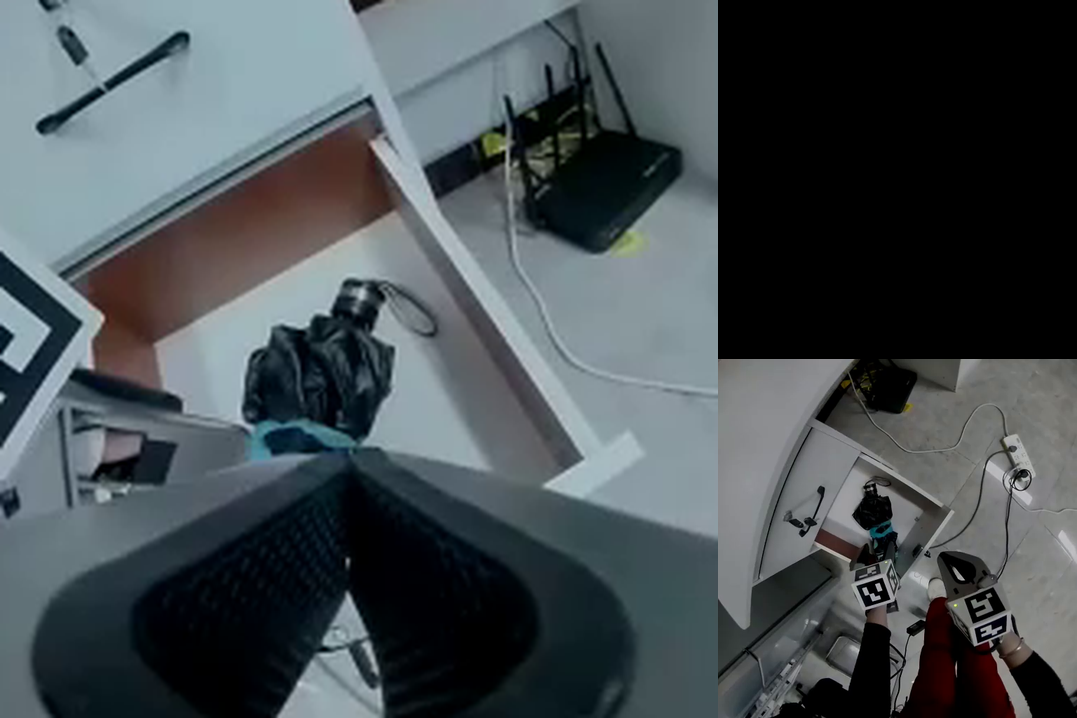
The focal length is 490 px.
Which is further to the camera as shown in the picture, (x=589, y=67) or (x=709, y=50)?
(x=589, y=67)

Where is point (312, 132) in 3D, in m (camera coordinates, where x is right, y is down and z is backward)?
(-0.034, -0.160, -0.324)

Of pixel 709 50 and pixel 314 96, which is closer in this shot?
pixel 314 96

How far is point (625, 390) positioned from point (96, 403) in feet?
1.922

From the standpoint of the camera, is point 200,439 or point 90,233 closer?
point 200,439

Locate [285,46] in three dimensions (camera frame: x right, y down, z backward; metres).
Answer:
(-0.047, -0.193, -0.265)

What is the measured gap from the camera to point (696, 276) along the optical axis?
60.9cm

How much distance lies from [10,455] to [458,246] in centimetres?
26.4

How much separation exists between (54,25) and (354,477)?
0.982ft

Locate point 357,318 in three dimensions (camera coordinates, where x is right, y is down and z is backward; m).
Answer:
(-0.001, -0.031, -0.389)

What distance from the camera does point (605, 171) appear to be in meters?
0.737

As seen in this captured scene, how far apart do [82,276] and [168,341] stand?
0.424 ft

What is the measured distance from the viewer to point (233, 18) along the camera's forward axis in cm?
24.4

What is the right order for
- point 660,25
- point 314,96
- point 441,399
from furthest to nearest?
point 660,25, point 441,399, point 314,96

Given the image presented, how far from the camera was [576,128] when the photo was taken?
866 millimetres

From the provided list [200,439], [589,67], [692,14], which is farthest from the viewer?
[589,67]

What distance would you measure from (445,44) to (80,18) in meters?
0.609

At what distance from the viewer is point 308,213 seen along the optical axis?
1.311ft

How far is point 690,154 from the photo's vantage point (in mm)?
678

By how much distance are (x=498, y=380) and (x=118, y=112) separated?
326mm

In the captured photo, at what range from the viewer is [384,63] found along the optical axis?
2.156ft

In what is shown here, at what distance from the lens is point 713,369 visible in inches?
21.24

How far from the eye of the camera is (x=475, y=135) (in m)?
0.865
